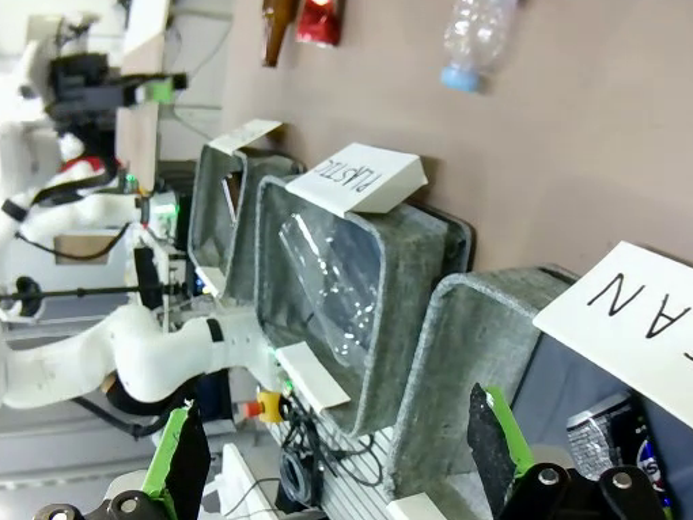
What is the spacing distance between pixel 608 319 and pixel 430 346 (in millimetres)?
133

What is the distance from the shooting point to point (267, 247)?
1.988 ft

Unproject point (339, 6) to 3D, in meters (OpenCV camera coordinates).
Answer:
(-0.005, -0.322, 0.574)

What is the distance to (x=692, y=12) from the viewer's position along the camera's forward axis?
8.78 inches

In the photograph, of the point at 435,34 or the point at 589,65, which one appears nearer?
the point at 589,65

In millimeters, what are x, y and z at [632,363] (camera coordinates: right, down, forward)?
(142, 48, 213)

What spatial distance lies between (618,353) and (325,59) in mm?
534

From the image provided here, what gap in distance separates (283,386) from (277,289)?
1.154 ft

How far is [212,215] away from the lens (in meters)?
0.822

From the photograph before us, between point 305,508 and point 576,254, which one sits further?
point 305,508

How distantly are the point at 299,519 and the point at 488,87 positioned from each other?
2.527ft

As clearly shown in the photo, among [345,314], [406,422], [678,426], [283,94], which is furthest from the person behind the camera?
[283,94]

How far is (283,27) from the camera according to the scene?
0.678 m

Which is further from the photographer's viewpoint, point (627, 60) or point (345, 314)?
point (345, 314)

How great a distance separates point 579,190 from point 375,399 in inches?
9.44

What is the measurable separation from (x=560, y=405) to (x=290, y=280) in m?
0.370

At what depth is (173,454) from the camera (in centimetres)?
11.2

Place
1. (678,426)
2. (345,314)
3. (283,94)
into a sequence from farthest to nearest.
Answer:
(283,94), (345,314), (678,426)

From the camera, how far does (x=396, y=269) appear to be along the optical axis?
381 mm

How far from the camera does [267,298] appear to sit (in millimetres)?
618

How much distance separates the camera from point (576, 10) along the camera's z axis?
0.305 metres

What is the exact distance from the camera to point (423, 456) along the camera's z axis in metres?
0.371

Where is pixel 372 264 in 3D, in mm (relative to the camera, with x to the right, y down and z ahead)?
(26, 4, 486)
